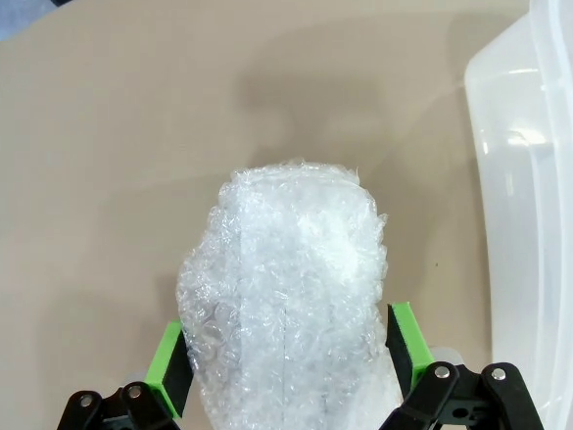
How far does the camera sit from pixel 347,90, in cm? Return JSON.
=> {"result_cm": 18.5}
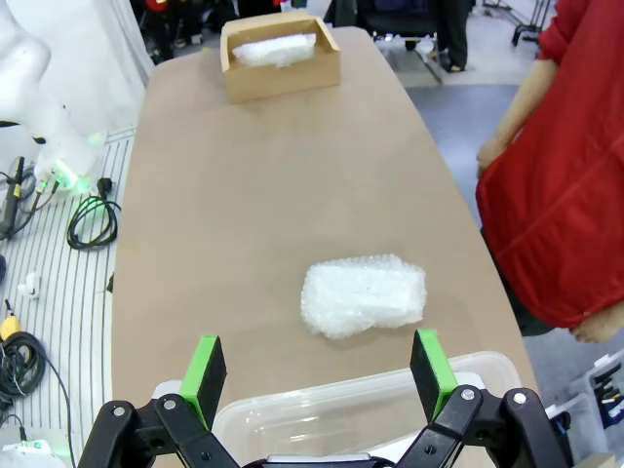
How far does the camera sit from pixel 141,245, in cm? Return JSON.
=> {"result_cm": 55.1}
